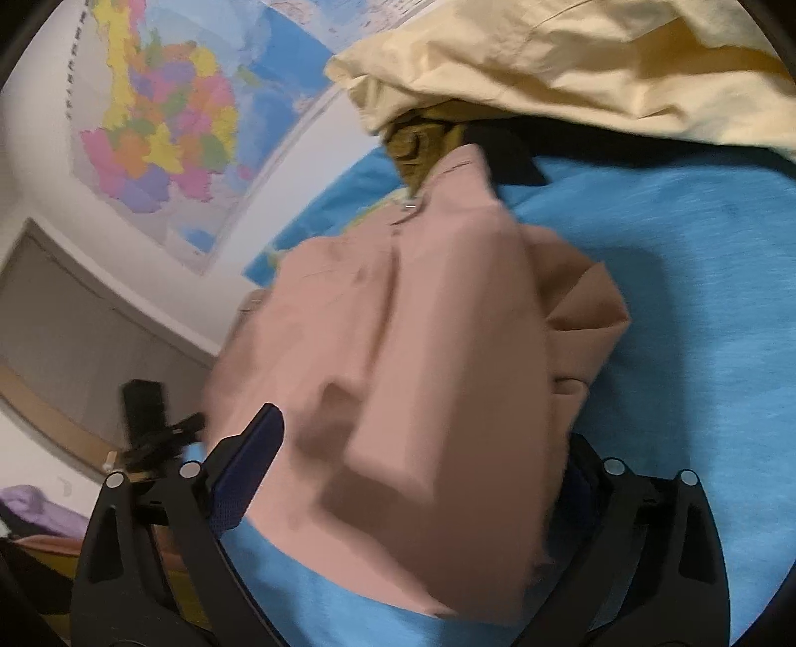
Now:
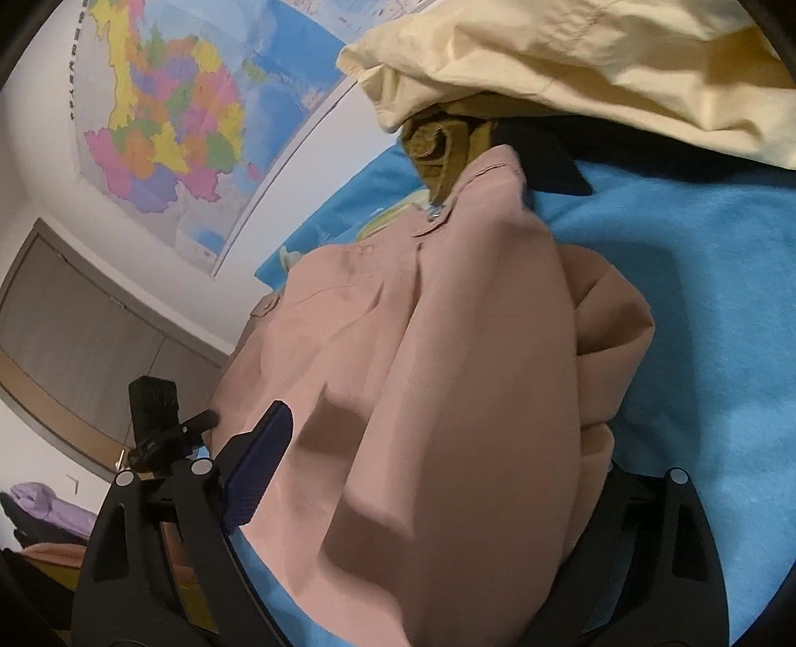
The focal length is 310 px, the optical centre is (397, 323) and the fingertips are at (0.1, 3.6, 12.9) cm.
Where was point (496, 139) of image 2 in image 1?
[465, 139]
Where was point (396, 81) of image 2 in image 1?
[378, 90]
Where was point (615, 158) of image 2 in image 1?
[571, 152]
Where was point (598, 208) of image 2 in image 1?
[554, 195]
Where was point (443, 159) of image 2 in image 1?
[419, 158]
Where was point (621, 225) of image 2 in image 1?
[576, 208]
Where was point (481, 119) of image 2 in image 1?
[452, 122]
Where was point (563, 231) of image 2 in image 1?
[524, 216]
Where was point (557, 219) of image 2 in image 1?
[519, 206]
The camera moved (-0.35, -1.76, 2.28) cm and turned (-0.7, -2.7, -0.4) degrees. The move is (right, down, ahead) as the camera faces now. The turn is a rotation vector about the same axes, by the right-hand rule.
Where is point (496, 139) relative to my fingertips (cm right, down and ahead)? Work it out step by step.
In image 1: (465, 139)
Lens distortion: too large to triangulate
Depth by eye ≈ 16.1 cm
Right of the camera ≈ 6.2 cm
Down from the camera ≈ -11.5 cm
From the fingertips = (right, down, depth) − fingertips = (6.2, -11.5, 16.1) − (0.1, 3.6, 12.9) = (6.1, -15.1, 3.2) cm
Would the fingertips close on that exact spot? no
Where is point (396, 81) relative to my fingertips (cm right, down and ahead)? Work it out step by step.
In image 1: (378, 90)
Lens distortion: too large to triangulate
Depth by eye ≈ 17.8 cm
Right of the camera ≈ -0.1 cm
Down from the camera ≈ -18.0 cm
From the fingertips = (right, down, depth) − fingertips = (-0.1, -18.0, 17.8) − (0.1, 3.6, 12.9) = (-0.2, -21.6, 4.9) cm
Would the fingertips close on that exact spot? no
